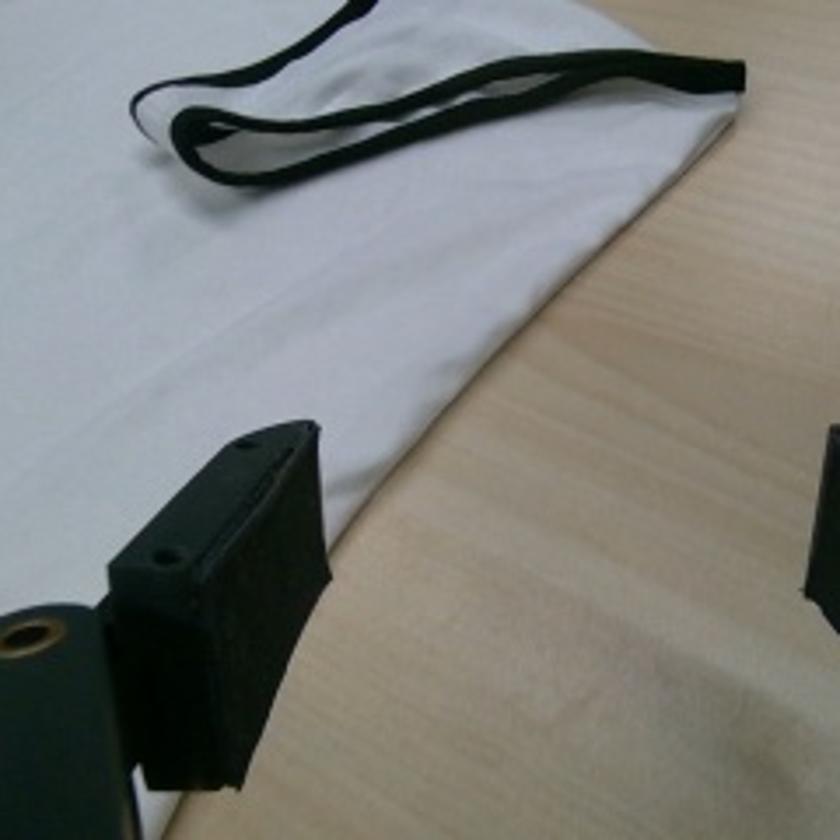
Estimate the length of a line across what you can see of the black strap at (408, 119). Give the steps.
Physical span ≈ 17.0 cm
Endpoints: (179, 154), (743, 69)
Apparent span = √((743 − 179)² + (154 − 69)²) = 570 px
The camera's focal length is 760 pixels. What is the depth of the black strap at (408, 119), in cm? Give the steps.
Depth = focal length × physical span ÷ apparent span = 760 × 17.0 ÷ 570 = 22.7 cm
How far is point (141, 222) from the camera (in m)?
0.23
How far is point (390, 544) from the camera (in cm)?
15.9
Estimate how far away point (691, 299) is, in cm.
19.0
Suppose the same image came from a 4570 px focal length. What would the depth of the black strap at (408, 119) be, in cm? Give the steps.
Depth = focal length × physical span ÷ apparent span = 4570 × 17.0 ÷ 570 = 136.3 cm
